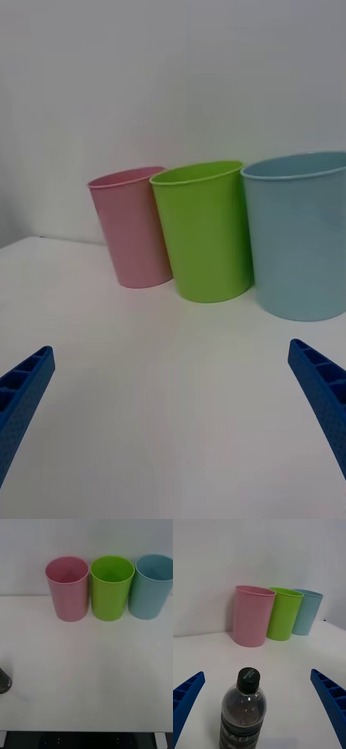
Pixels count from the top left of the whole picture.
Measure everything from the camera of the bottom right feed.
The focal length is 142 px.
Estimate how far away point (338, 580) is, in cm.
95.9
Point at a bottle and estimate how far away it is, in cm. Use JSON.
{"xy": [243, 712], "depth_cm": 19.1}
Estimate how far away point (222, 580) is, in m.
0.57
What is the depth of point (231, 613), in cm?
65.5
